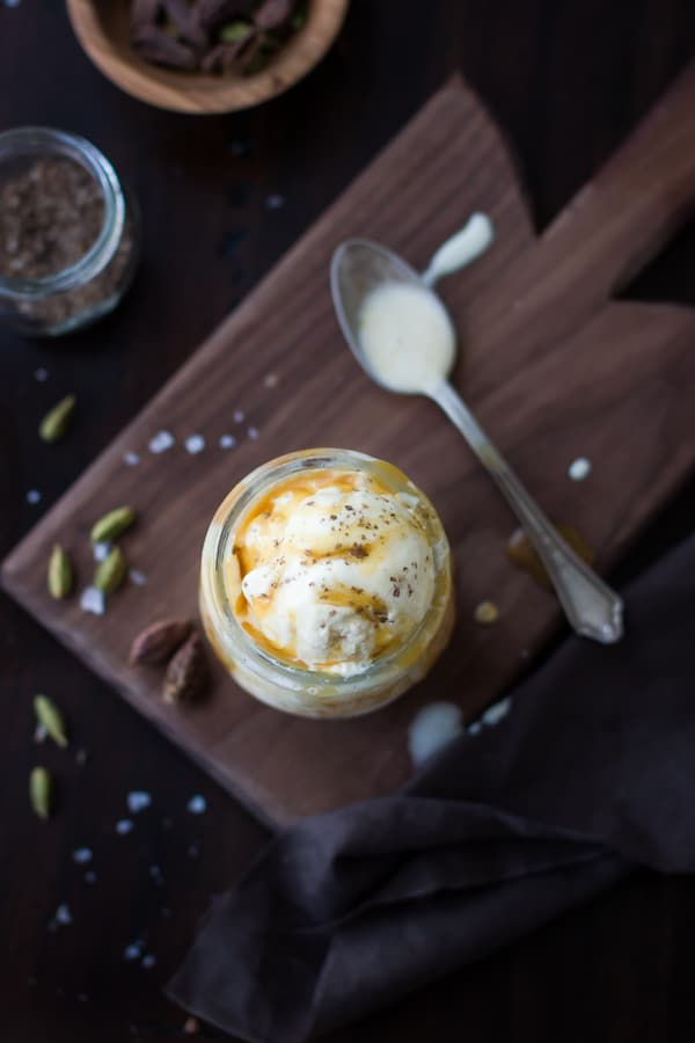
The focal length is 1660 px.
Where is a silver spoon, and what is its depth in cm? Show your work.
Location: (542, 534)
Edges: (361, 239), (612, 642)
Size in the image = sqrt((612 - 361)^2 + (642 - 239)^2) = 475 px
Actual size ≈ 14.5 cm
Depth = focal length * actual size / size in the image = 1660 * 14.5 / 475 = 50.7 cm
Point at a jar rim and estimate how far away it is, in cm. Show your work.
Location: (234, 517)
Edges: (285, 454), (317, 686)
Size in the image = sqrt((317 - 285)^2 + (686 - 454)^2) = 234 px
Actual size ≈ 6.3 cm
Depth = focal length * actual size / size in the image = 1660 * 6.3 / 234 = 44.7 cm
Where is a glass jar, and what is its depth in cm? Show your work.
Location: (275, 662)
Edges: (312, 451), (335, 715)
Size in the image = sqrt((335 - 312)^2 + (715 - 451)^2) = 265 px
Actual size ≈ 7.2 cm
Depth = focal length * actual size / size in the image = 1660 * 7.2 / 265 = 45.1 cm
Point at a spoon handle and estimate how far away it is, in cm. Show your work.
Location: (543, 534)
Edges: (439, 384), (615, 641)
Size in the image = sqrt((615 - 439)^2 + (641 - 384)^2) = 311 px
Actual size ≈ 9.5 cm
Depth = focal length * actual size / size in the image = 1660 * 9.5 / 311 = 50.7 cm
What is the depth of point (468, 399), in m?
0.519
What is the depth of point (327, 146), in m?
0.555
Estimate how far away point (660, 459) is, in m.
0.517
